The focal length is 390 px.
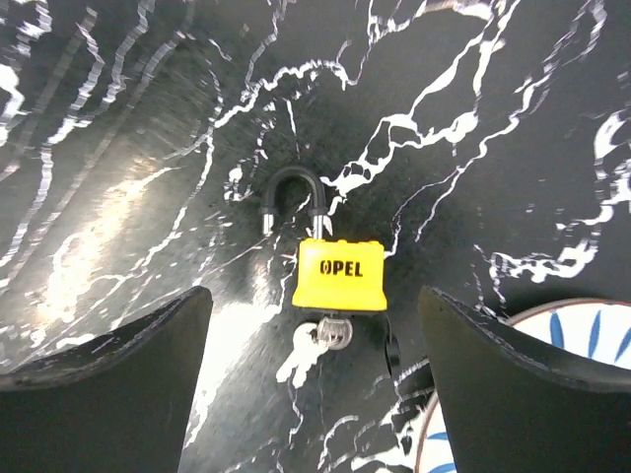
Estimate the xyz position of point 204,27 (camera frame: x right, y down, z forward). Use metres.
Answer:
(-0.062, -0.116, 0.208)

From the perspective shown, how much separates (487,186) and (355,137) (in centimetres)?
8.3

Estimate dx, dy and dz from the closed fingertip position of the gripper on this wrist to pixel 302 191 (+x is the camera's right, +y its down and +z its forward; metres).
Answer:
(-0.008, -0.047, 0.071)

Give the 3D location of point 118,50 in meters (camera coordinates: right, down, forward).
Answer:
(-0.109, -0.103, 0.207)

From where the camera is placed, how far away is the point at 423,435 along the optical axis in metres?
0.217

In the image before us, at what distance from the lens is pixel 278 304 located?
226mm

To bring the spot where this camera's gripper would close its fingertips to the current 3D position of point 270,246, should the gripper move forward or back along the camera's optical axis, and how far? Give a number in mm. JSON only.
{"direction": "forward", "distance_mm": 73}

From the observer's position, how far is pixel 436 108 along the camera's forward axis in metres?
0.219

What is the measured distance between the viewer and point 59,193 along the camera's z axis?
0.699 feet

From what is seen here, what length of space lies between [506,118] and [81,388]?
23.6cm

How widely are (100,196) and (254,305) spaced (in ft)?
0.349

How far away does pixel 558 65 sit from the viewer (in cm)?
22.1

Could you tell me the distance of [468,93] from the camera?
220 mm

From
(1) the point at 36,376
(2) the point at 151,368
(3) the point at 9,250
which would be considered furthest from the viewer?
(3) the point at 9,250

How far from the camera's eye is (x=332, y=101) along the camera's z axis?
0.216 metres

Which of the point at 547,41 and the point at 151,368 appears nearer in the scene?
the point at 151,368

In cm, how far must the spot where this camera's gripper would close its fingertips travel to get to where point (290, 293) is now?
7.9

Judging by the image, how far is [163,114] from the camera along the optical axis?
0.212 m

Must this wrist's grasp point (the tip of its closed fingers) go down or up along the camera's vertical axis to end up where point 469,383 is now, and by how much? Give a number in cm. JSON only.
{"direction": "down", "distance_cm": 1.8}

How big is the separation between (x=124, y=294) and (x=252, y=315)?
74mm

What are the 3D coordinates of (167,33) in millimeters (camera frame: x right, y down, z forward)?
(-83, -112, 207)

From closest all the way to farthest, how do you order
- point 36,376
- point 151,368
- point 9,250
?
point 36,376 < point 151,368 < point 9,250

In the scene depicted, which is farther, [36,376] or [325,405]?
[325,405]

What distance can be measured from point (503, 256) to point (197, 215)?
0.594ft

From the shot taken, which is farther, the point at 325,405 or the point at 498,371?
the point at 325,405

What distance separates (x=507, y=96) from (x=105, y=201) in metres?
0.236

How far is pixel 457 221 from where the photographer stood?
22.7 cm
